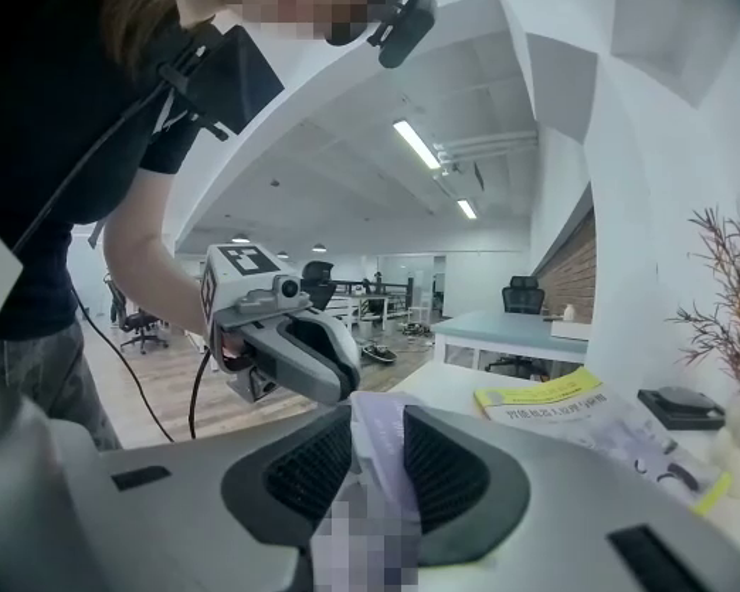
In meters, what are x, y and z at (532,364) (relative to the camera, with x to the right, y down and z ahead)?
(1.973, 0.831, 2.146)

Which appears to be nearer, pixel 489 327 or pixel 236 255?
pixel 236 255

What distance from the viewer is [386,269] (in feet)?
16.972

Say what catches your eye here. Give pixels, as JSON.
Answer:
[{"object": "open office", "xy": [389, 299]}]

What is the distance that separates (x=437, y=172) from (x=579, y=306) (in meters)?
3.115

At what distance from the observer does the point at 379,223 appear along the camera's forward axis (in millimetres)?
5425

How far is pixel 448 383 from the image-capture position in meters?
0.335

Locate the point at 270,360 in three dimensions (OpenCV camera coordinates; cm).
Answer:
(-7.7, 4.9, 15.3)

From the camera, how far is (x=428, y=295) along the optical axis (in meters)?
4.829

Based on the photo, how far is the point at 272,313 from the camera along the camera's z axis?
0.644 ft

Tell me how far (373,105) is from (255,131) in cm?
166.9

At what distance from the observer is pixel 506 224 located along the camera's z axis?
436.3 centimetres

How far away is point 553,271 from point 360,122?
10.577ft

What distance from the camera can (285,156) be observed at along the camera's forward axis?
10.760ft

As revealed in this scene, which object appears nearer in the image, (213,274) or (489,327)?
(213,274)

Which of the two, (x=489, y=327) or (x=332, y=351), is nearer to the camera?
(x=332, y=351)

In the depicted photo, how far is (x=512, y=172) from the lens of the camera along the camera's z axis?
299.9cm

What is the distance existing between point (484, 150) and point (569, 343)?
293.6 centimetres
